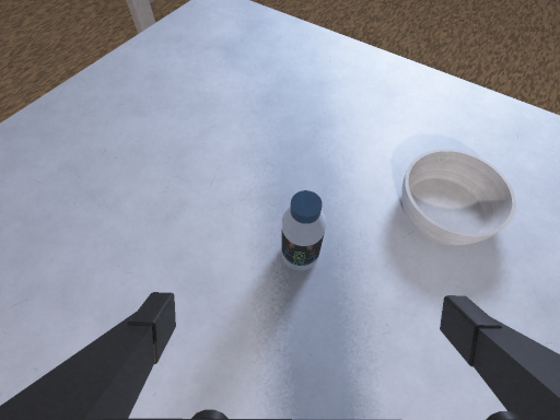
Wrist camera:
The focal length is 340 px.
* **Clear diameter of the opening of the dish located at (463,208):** 12.1 cm
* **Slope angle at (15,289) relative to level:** 0 degrees
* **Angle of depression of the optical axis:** 58 degrees
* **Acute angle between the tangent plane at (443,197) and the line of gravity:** 90 degrees
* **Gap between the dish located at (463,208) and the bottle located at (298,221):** 11.4 cm
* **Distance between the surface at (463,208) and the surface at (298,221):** 25.6 cm
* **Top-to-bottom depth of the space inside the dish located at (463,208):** 4.4 cm
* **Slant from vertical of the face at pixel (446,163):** 13 degrees
